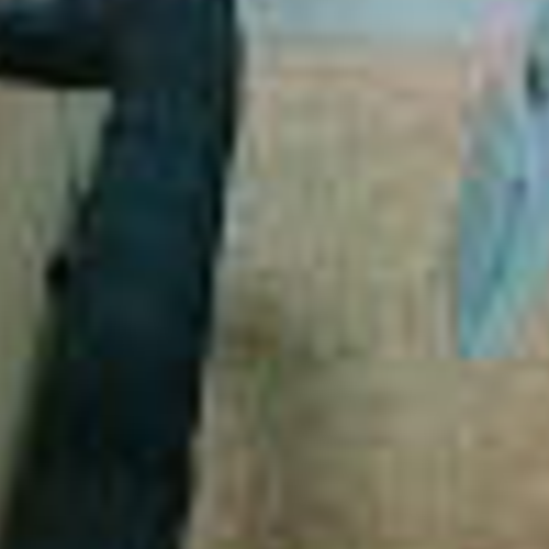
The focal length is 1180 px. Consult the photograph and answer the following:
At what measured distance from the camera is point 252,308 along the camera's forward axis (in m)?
0.41

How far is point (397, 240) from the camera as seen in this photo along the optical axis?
0.43 m

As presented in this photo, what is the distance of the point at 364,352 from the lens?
398 millimetres

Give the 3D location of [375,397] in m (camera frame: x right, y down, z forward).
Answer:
(0.033, 0.041, 0.387)

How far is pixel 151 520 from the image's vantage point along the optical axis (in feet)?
0.64

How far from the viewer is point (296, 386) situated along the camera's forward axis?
0.39 m

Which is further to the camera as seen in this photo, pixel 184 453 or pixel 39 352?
pixel 39 352

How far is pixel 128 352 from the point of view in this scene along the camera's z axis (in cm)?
21.3

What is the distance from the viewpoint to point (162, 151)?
245 mm

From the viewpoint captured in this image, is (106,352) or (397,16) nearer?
(106,352)

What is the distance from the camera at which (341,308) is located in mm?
409

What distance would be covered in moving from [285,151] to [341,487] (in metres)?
0.14

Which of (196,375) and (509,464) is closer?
(196,375)

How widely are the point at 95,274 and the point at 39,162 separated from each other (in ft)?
0.54

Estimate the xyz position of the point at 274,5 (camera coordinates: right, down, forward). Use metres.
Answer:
(0.000, -0.109, 0.480)

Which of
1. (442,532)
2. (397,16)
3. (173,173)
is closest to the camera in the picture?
(173,173)

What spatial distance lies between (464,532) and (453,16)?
8.52 inches

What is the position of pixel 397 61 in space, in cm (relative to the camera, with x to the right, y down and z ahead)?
(5.0, -8.6, 48.1)

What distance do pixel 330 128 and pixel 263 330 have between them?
0.10 metres

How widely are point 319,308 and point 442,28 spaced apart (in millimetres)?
140

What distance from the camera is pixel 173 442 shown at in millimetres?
206

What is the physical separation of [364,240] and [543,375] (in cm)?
8.0

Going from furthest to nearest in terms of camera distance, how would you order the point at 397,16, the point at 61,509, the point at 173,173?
1. the point at 397,16
2. the point at 173,173
3. the point at 61,509
